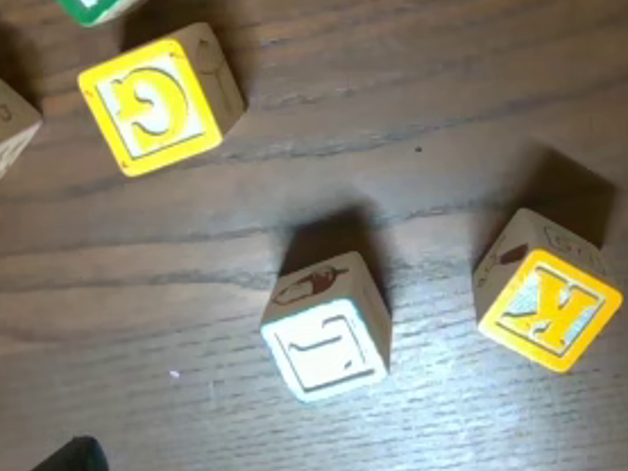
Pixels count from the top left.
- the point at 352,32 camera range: 20.8 cm
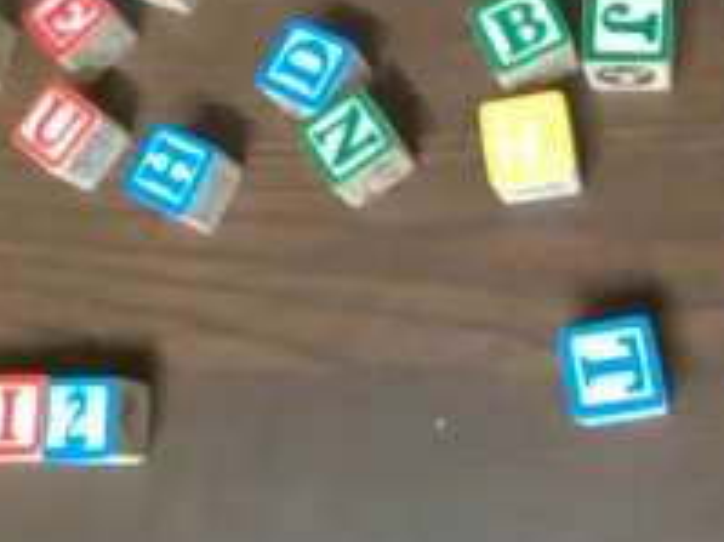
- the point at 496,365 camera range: 43.5 cm
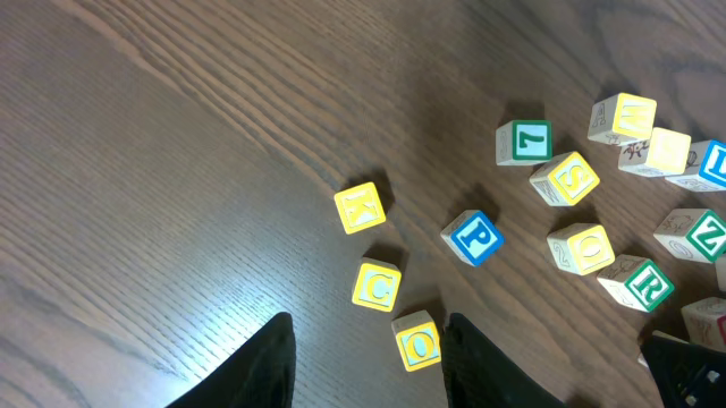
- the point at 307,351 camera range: 28.8 cm
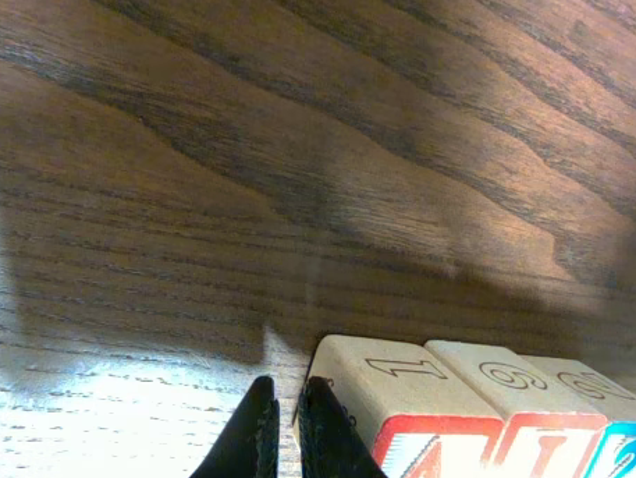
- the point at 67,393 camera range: 8.9 cm
